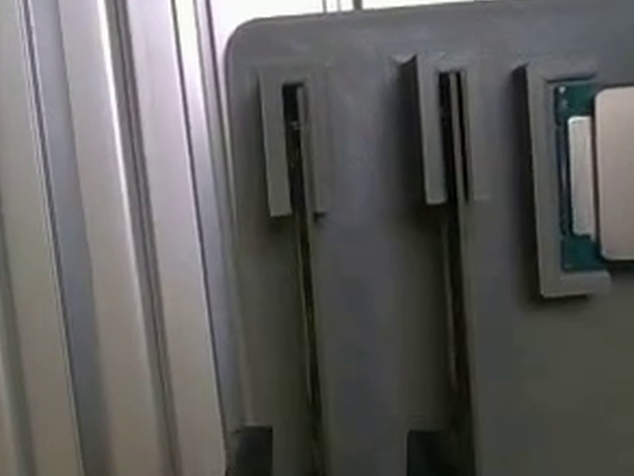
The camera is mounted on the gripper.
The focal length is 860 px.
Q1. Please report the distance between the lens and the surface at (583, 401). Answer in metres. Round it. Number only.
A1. 0.23

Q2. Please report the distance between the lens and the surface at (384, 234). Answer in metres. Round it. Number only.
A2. 0.22

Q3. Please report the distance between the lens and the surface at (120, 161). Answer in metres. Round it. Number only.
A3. 0.23

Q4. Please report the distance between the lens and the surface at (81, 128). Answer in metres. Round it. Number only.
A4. 0.23

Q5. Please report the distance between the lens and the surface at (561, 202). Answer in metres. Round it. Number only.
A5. 0.21

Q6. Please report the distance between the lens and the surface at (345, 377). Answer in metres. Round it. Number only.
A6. 0.22

